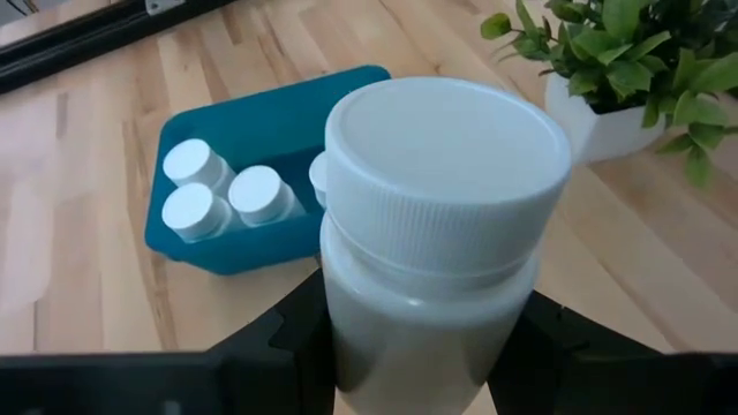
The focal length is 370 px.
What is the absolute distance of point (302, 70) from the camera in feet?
1.316

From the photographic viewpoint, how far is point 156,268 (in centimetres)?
30.7

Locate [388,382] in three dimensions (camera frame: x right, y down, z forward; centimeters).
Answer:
(0.3, 3.3, 7.3)

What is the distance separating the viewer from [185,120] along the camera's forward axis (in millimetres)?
298

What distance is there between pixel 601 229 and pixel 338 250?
266 millimetres

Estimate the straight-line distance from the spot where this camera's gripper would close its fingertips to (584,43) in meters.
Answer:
0.165

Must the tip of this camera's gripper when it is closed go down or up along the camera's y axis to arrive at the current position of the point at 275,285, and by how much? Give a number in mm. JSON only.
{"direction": "down", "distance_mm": 37}

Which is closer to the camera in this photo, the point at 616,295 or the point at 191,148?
the point at 616,295

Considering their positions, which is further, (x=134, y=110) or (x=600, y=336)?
(x=134, y=110)

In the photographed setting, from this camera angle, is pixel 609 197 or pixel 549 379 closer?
pixel 549 379

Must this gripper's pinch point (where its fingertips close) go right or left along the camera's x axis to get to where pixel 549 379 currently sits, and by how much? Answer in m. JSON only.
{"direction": "right", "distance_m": 0.020}

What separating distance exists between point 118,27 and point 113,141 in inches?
7.35

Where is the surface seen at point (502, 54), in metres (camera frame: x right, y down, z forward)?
(0.128, -0.155, 0.366)

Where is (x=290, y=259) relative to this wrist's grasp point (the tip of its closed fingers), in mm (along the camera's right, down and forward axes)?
(-73, 18, 176)

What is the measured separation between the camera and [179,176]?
0.836 feet

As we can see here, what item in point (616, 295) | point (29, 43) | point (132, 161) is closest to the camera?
point (616, 295)

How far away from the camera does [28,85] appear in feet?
1.523

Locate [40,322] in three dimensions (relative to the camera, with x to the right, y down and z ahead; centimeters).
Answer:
(-26.6, 8.9, 29.7)

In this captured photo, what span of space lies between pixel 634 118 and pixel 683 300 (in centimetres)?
12.1

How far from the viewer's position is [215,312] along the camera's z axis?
0.280 meters

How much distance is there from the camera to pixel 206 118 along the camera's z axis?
0.302 m

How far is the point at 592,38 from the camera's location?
0.619 feet

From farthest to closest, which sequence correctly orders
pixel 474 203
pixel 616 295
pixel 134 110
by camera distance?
1. pixel 134 110
2. pixel 616 295
3. pixel 474 203

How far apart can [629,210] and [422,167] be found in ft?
0.935

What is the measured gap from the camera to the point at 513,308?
0.061 metres

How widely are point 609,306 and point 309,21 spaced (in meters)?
0.420

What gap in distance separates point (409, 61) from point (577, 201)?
21.2 cm
